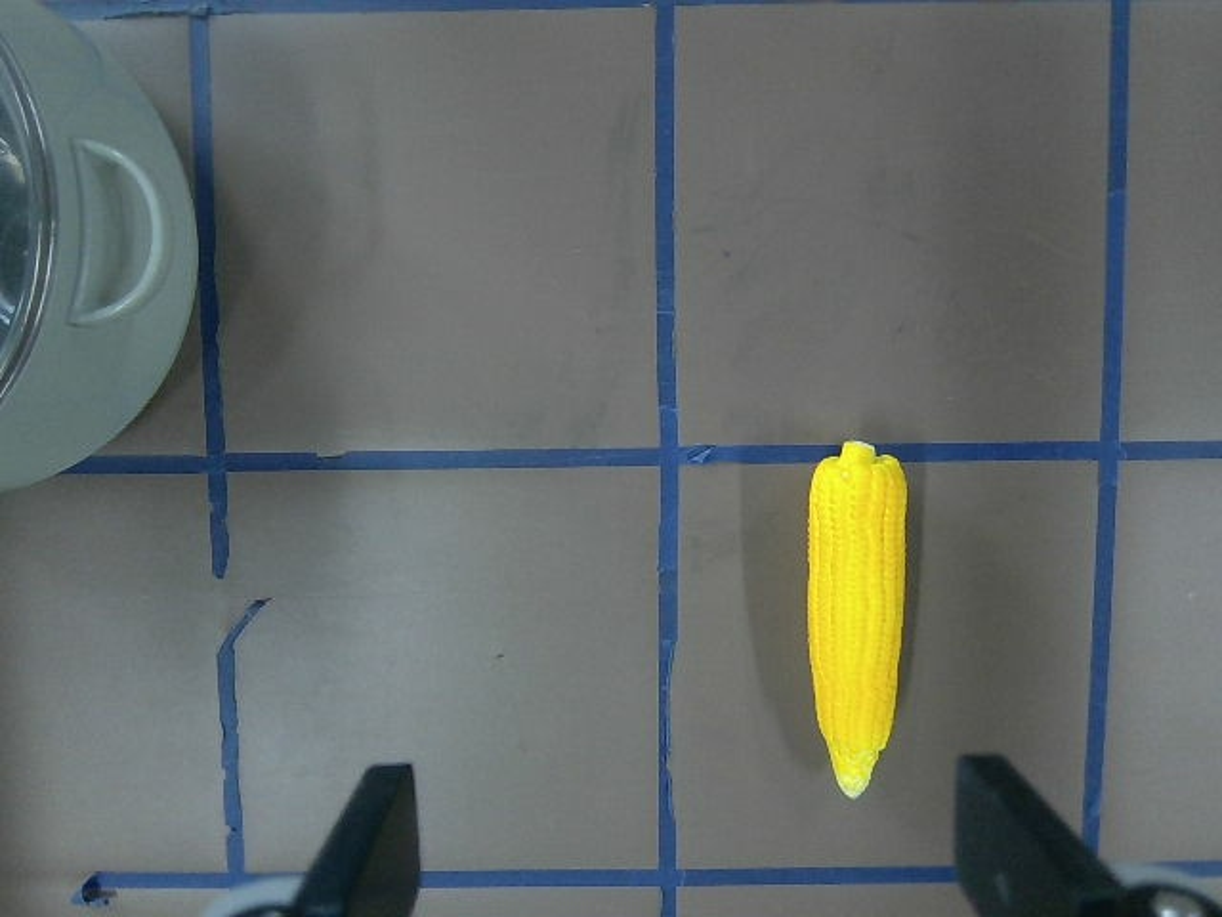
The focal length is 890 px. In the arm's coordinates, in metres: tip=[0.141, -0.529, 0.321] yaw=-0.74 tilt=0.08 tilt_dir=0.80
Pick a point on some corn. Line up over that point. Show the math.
Corn: at (858, 612)
Where the gripper would land: (642, 552)
Error right in the picture ≈ 0.105 m
Error up in the picture ≈ -0.026 m
Picture right, in the arm's axes = (cos(yaw), sin(yaw)) = (cos(-0.74), sin(-0.74)) = (0.738, -0.674)
Picture up, in the arm's axes = (-sin(yaw), cos(yaw)) = (0.674, 0.738)
Move = error right × picture right + error up × picture up = 0.105 × (0.738, -0.674) + (-0.026) × (0.674, 0.738) = (0.060, -0.090) m
New position = tip + move = (0.141, -0.529) + (0.060, -0.090) = (0.201, -0.619) m
Distance to move = √(0.060² + (-0.090)²) = 0.108 m
Lined up already (within 0.02 m)? 0.108 ≥ 0.02, so no
